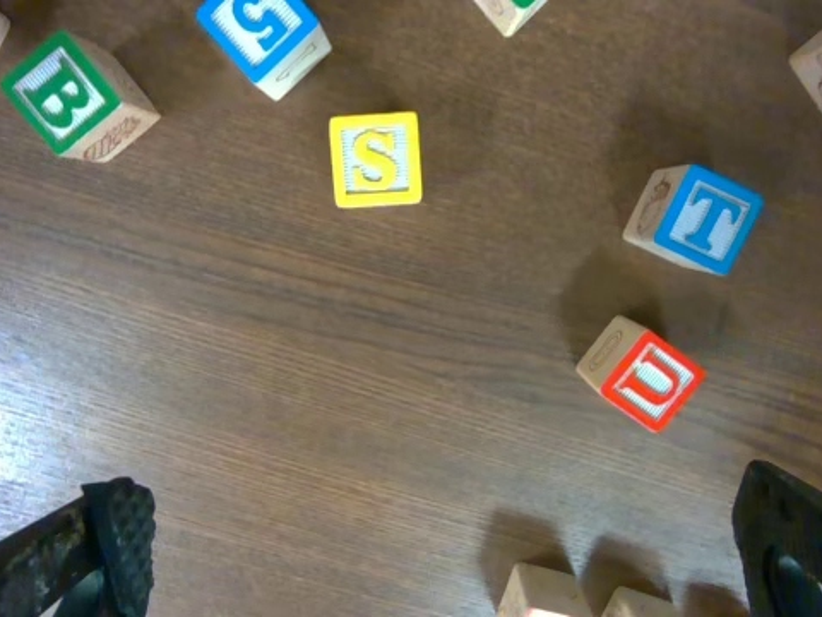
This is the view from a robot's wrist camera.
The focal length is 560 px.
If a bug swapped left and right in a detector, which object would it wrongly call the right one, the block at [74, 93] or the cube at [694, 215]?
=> the block
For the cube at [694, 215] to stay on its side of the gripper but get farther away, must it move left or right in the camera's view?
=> right
